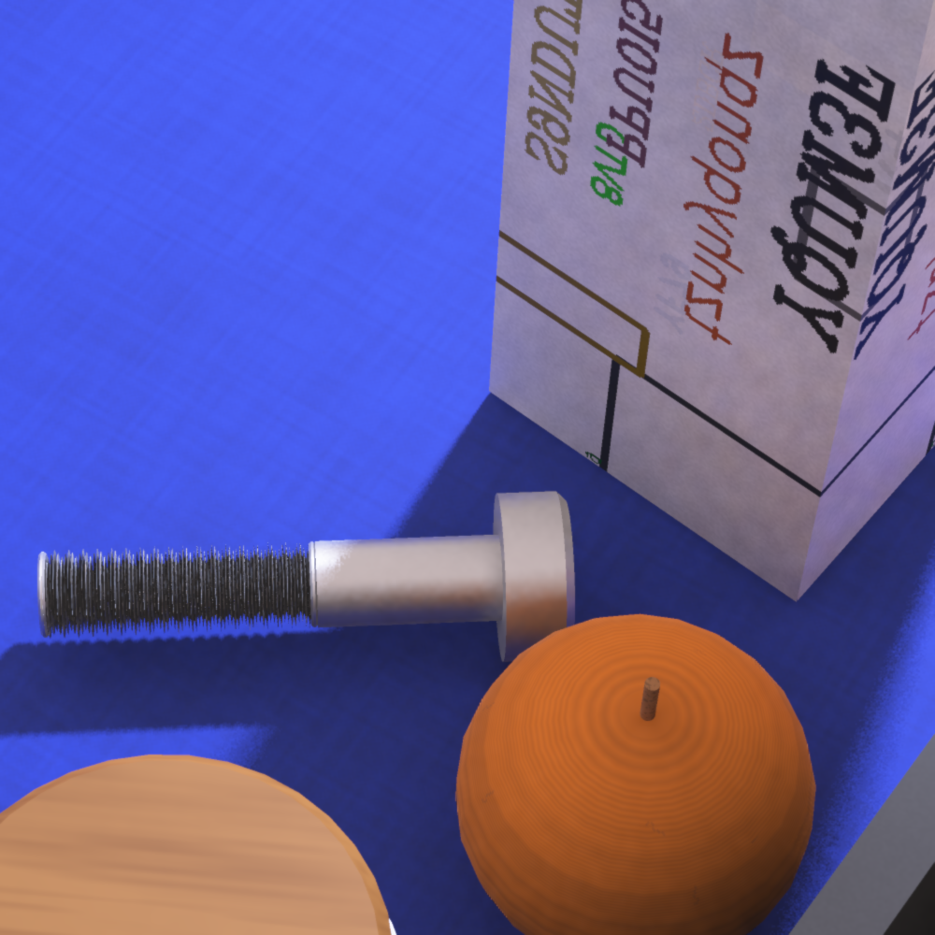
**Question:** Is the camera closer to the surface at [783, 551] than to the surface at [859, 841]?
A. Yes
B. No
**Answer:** B

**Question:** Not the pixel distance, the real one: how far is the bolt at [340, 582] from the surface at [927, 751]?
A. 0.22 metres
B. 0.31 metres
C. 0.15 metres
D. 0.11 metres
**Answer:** C

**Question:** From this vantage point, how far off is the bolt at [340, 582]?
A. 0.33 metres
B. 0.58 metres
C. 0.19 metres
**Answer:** B

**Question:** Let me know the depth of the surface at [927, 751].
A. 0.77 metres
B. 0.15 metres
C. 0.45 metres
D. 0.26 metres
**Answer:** C

